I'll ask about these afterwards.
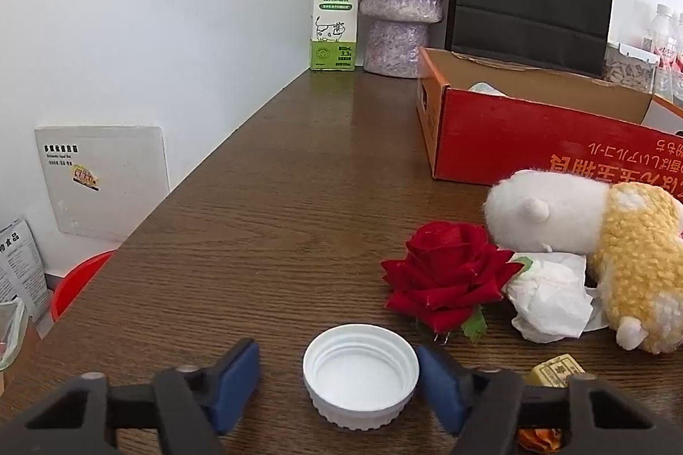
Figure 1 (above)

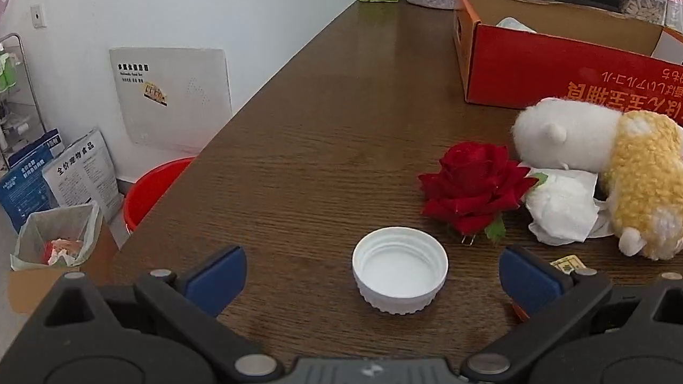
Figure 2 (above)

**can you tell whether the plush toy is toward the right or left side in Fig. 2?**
right

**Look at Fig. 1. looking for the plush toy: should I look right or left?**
right

